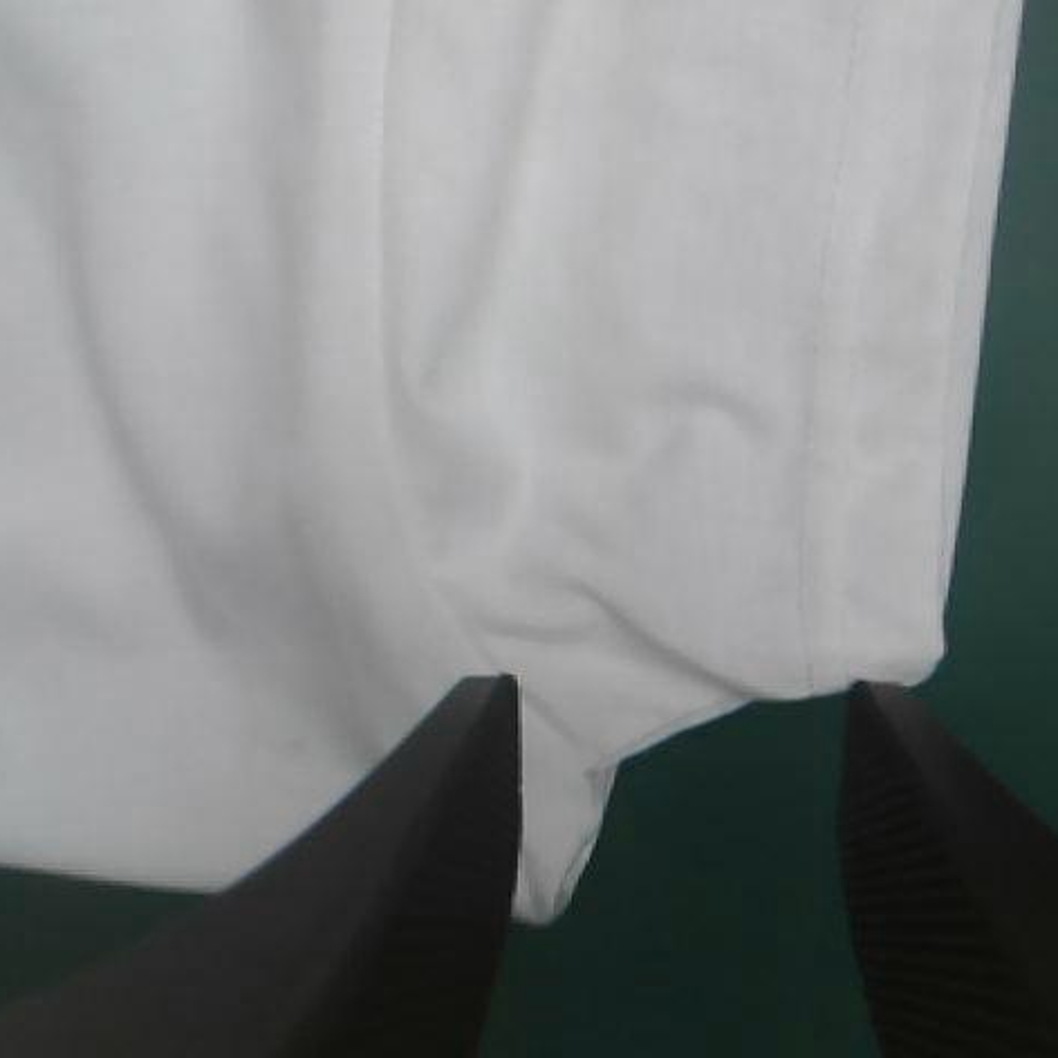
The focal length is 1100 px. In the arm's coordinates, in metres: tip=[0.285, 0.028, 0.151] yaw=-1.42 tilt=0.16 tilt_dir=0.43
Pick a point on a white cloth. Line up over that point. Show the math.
White cloth: pixel (424, 335)
Going straight down, the gripper lands at: (694, 568)
Gap right in the image ≈ -0.047 m
Gap up in the image ≈ 0.038 m
Image right, in the arm's axes = (cos(yaw), sin(yaw)) = (cos(-1.42), sin(-1.42)) = (0.150, -0.989)
Image up, in the arm's axes = (-sin(yaw), cos(yaw)) = (0.989, 0.150)
Move = gap right × image right + gap up × image up = -0.047 × (0.150, -0.989) + 0.038 × (0.989, 0.150) = (0.031, 0.052) m
Target = tip + move = (0.285, 0.028) + (0.031, 0.052) = (0.316, 0.080) m
Length of the move = √(0.031² + 0.052²) = 0.061 m
Lined up to begin with (within 0.02 m)? 0.061 ≥ 0.02, so no
